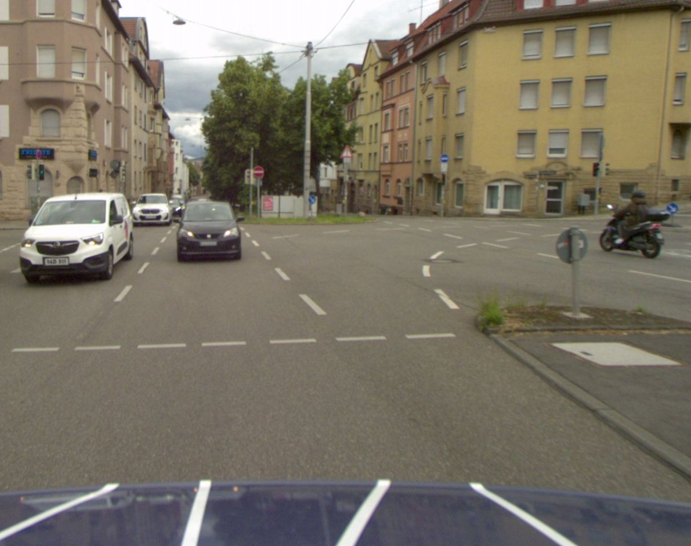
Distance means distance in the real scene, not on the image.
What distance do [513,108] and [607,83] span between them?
518cm

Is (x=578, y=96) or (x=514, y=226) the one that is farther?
(x=578, y=96)

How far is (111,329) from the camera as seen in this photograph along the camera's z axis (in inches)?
270

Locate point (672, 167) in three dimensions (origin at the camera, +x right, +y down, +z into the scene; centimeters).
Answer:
(1918, -677, 3855)

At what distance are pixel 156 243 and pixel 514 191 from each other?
28569mm

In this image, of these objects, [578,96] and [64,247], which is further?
[578,96]

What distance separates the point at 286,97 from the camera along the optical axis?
118 ft

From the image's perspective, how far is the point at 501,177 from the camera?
39.2 meters

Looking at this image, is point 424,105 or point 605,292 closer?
point 605,292

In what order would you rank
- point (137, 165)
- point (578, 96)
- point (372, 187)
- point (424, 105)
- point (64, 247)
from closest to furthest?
point (64, 247) → point (578, 96) → point (424, 105) → point (137, 165) → point (372, 187)

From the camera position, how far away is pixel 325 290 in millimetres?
8880

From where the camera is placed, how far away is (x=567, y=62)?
36928 mm

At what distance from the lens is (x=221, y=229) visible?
13.3 metres

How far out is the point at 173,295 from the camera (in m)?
9.30

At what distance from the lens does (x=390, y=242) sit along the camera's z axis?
16169 millimetres

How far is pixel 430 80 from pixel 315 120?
12.5 meters

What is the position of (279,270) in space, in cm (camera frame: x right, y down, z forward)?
(-142, -4, 1082)

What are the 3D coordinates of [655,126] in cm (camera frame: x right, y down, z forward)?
(1768, -904, 3690)

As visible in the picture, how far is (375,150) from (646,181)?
2701cm

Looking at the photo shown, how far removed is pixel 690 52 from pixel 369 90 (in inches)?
1186

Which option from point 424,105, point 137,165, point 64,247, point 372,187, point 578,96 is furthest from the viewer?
point 372,187

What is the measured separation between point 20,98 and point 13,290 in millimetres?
21369

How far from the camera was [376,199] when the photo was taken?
5929cm
